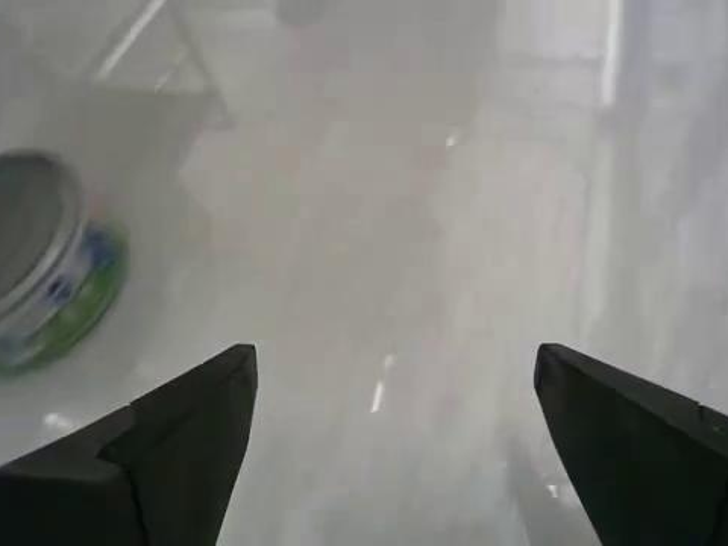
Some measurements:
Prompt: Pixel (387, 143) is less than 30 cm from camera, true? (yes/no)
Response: yes

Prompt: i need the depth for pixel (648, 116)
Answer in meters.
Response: 0.195 m

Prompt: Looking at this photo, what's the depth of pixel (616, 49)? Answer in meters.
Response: 0.218 m

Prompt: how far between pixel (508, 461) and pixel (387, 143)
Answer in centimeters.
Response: 13.3 cm

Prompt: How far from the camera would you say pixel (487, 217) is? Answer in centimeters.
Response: 18.3 cm

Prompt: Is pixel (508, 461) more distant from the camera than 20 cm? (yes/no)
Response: no

